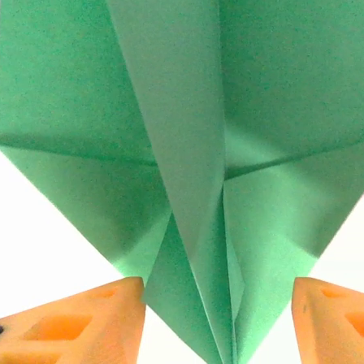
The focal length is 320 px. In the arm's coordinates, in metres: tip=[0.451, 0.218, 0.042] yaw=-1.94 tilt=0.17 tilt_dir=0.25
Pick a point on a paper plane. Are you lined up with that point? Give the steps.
Paper plane: pixel (282, 96)
Going straight down, the gripper lands at: (219, 290)
Offset right in the picture ≈ 0.016 m
Offset up in the picture ≈ 0.056 m
Picture right, in the arm's axes = (cos(yaw), sin(yaw)) = (cos(-1.94), sin(-1.94)) = (-0.361, -0.933)
Picture up, in the arm's axes = (-sin(yaw), cos(yaw)) = (0.933, -0.361)
Move = offset right · picture right + offset up · picture up = 0.016 · (-0.361, -0.933) + 0.056 · (0.933, -0.361) = (0.046, -0.035) m
New position = tip + move = (0.451, 0.218) + (0.046, -0.035) = (0.497, 0.183) m
Length of the move = √(0.046² + (-0.035)²) = 0.058 m
Lined up (within 0.02 m)? 0.058 ≥ 0.02, so no
